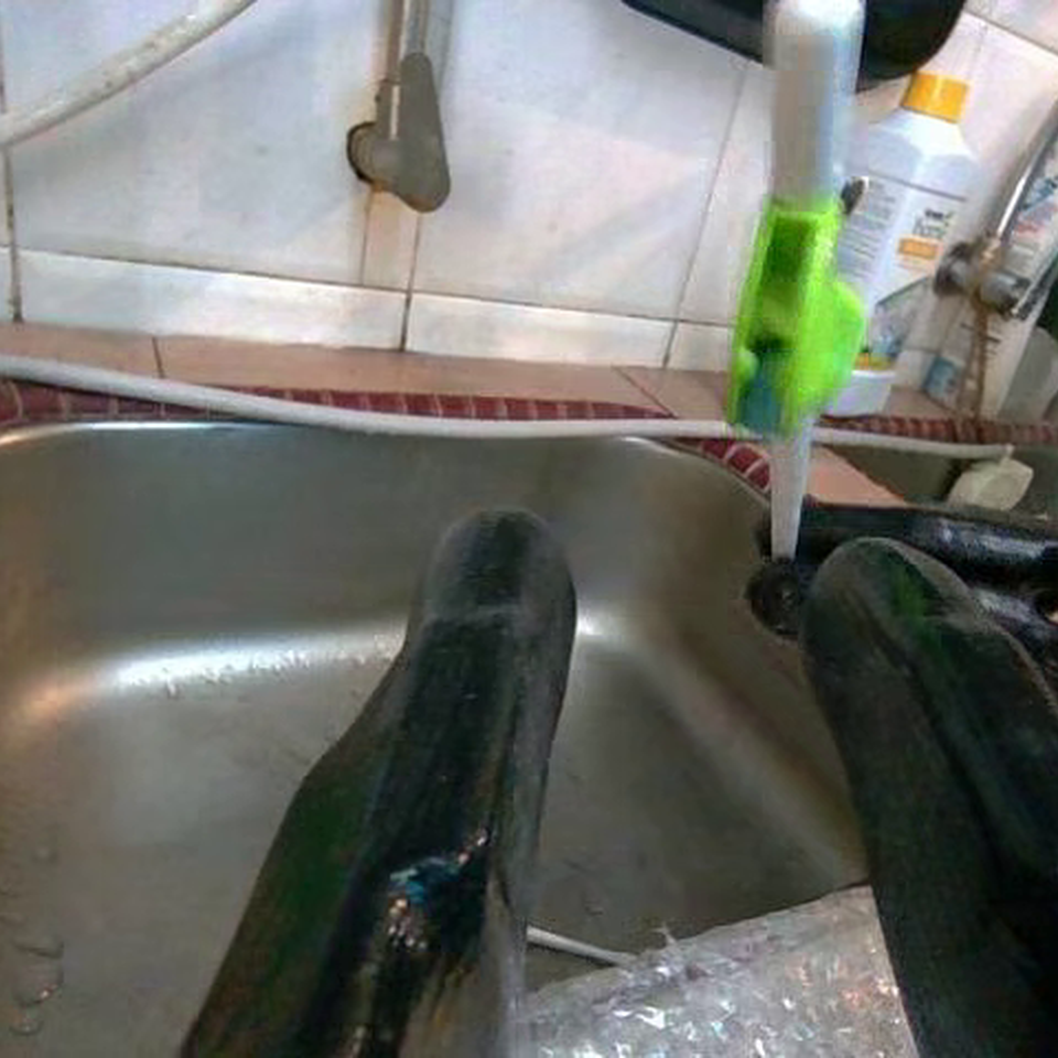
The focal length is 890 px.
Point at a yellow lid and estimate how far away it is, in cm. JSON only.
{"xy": [933, 93], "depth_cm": 57.3}
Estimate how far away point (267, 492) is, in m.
0.437
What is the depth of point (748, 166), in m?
0.593
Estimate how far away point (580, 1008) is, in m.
0.177
